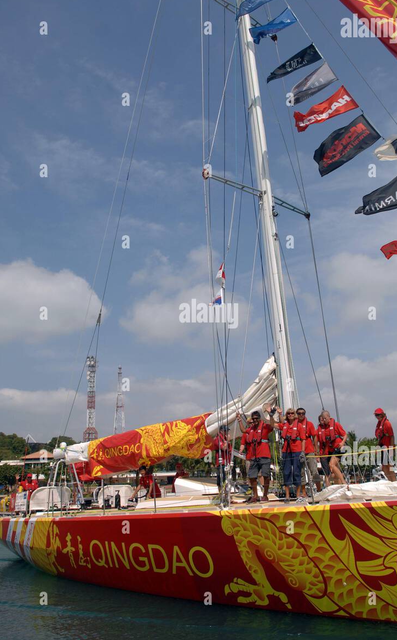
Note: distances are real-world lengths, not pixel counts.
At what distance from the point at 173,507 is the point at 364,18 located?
7.99 meters

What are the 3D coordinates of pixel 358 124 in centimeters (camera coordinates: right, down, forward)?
(266, -323, 821)

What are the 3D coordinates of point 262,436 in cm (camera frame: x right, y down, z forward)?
(100, 184, 765)

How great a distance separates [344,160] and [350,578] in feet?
20.9

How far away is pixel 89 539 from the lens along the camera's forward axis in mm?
9121

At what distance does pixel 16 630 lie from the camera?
7219 millimetres

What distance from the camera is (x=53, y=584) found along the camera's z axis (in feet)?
33.3

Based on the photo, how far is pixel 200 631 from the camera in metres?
6.34

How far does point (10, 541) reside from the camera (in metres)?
12.8

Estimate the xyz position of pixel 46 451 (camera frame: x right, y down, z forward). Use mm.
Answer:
(-20865, 18065, 66979)

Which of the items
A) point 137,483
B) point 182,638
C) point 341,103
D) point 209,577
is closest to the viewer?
point 182,638

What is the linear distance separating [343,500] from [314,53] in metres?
8.00

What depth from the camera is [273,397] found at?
896 cm

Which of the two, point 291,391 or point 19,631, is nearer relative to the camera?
point 19,631

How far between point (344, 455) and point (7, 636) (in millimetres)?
5450

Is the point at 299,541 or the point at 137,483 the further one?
the point at 137,483

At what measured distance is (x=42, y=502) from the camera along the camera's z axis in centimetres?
1255

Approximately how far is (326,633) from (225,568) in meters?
1.70

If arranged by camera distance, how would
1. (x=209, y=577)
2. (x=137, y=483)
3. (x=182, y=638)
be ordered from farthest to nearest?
(x=137, y=483)
(x=209, y=577)
(x=182, y=638)

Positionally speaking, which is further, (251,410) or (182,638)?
(251,410)

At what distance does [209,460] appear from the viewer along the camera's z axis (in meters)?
10.2

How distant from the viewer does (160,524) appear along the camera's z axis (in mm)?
7783

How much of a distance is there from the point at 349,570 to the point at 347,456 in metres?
1.57
